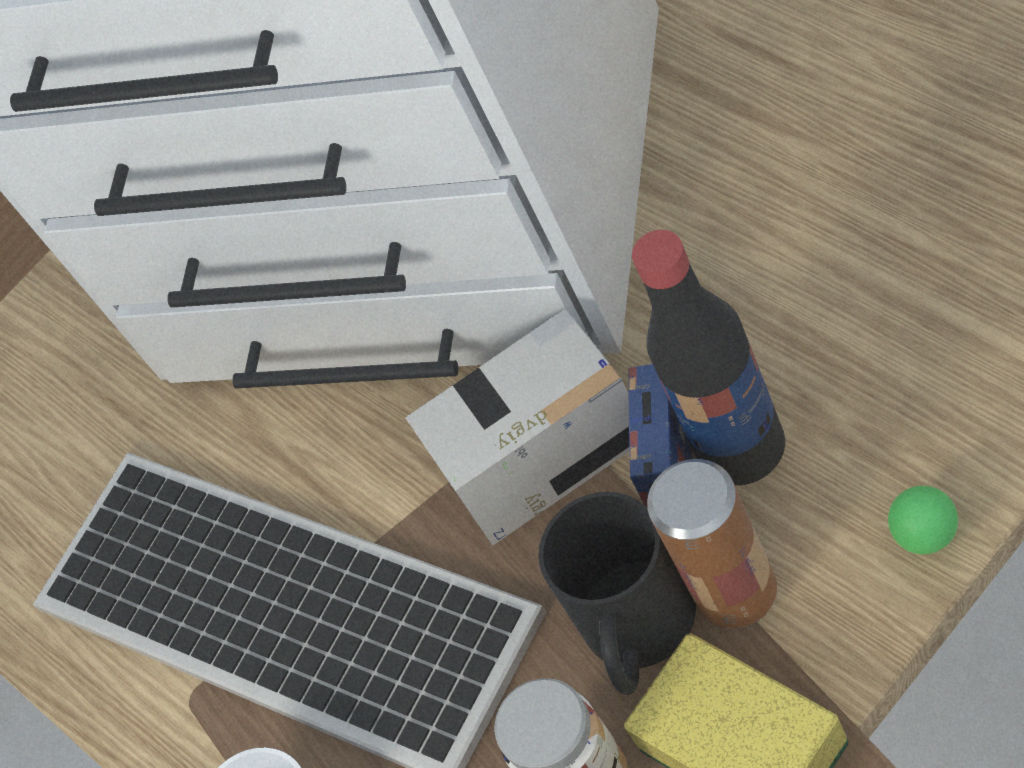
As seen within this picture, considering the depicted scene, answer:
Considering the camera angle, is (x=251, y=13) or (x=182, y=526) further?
(x=182, y=526)

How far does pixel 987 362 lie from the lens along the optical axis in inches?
53.60

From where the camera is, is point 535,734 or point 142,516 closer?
point 535,734

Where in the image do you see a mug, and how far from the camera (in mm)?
[605, 566], 1352 mm

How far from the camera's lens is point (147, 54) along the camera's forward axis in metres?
1.21

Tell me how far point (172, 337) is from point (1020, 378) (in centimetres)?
58.9

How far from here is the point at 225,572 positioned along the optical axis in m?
1.44

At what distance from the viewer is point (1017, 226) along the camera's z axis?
140.8 centimetres

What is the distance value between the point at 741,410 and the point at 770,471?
0.274 feet

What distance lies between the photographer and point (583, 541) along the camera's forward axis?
131.8 centimetres

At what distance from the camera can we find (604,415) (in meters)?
1.36

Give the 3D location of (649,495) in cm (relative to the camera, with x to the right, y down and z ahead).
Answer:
(8.1, 6.6, 123.1)

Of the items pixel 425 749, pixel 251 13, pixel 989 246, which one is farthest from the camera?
pixel 989 246

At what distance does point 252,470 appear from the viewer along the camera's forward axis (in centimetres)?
149.6

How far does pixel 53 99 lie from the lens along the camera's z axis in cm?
119.8

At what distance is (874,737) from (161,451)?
0.93 m

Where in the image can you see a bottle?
[707, 365]

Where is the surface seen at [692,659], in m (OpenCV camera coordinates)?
(0.110, 0.168, 1.268)

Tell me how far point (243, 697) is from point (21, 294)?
1.434 feet
